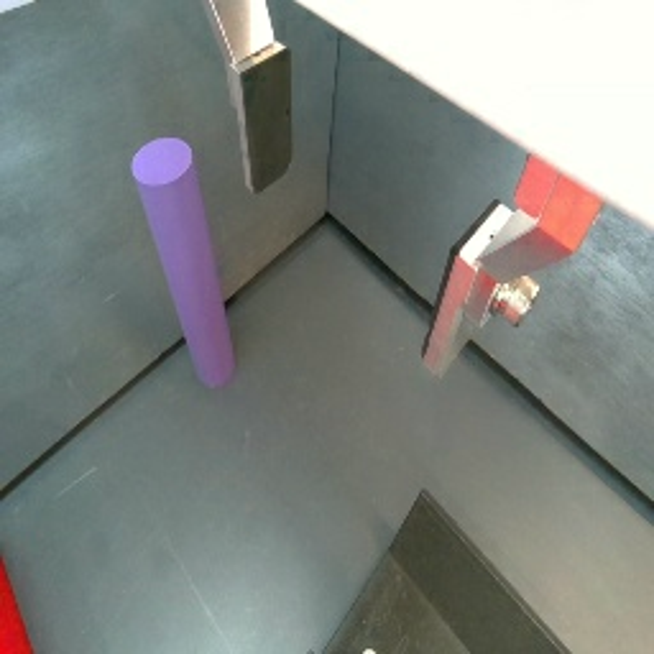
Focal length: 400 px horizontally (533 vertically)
deeper object, the point at (116, 152) vs the point at (251, 305)	point at (251, 305)
the point at (611, 312) z distance from camera (mm)	289
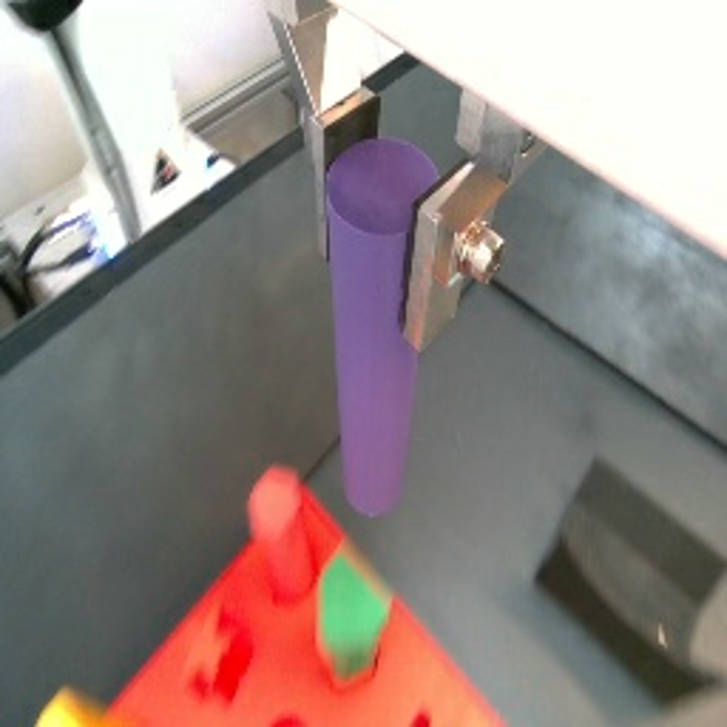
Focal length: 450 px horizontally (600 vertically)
deeper object, the point at (66, 359) vs the point at (396, 103)	point at (396, 103)
the point at (262, 214) z distance from camera (mm)	425
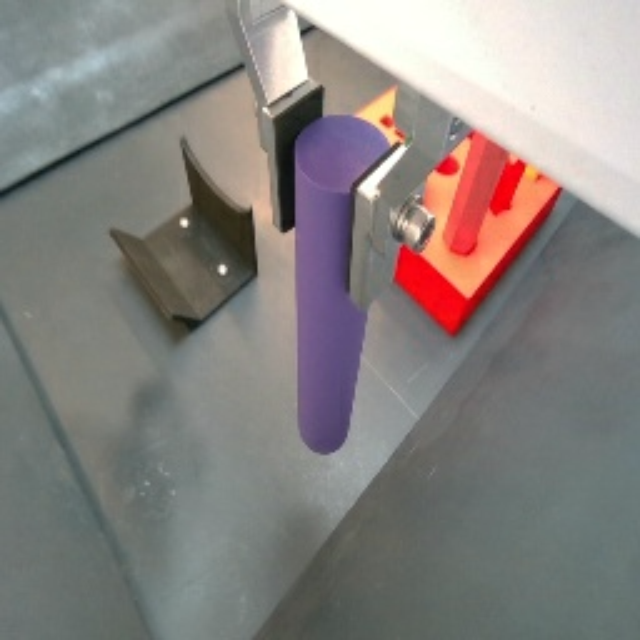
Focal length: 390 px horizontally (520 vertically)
deeper object, the point at (543, 296) vs the point at (208, 591)	point at (543, 296)
the point at (198, 603) z distance from camera (mm)	293
